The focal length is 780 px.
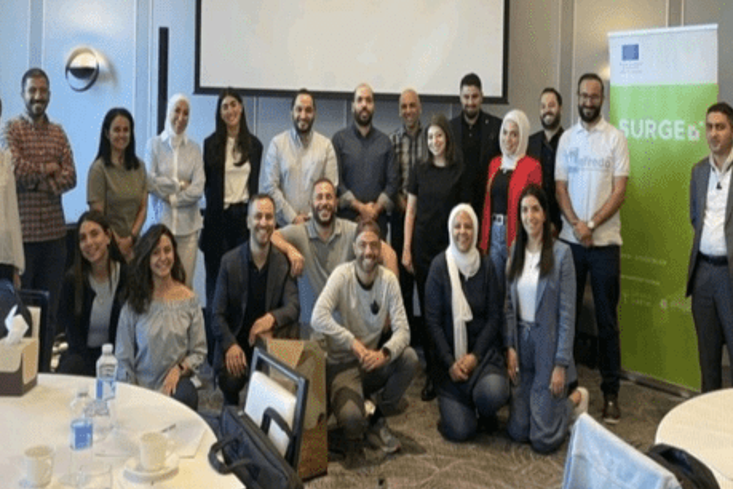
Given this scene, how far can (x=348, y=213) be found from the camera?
467cm

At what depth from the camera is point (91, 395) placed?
220cm

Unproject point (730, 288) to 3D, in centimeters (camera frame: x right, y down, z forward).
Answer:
(181, 22, 393)

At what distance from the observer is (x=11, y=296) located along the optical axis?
264cm

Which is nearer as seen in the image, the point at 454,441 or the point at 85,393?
the point at 85,393

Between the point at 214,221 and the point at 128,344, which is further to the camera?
the point at 214,221

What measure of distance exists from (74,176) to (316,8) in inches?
96.2

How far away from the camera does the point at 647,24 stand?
20.1ft

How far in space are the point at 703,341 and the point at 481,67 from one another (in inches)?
103

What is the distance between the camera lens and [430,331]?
3.89 m

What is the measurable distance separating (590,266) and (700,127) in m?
1.04

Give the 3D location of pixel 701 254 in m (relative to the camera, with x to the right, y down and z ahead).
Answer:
(1.72, 0.05, 4.06)

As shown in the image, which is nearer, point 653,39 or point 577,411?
point 577,411

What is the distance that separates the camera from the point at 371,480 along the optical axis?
3270mm

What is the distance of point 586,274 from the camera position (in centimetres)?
454

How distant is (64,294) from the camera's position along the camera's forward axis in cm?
334

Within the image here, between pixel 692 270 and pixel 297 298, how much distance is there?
2.05m

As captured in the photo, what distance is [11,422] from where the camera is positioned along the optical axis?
1988 millimetres

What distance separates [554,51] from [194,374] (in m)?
4.15

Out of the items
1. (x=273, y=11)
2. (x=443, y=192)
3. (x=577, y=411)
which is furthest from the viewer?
(x=273, y=11)

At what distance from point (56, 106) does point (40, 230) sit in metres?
2.21

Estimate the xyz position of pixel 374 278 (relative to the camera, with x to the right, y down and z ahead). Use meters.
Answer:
(0.04, 0.16, 3.72)

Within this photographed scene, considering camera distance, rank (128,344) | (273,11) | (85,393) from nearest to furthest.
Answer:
(85,393)
(128,344)
(273,11)
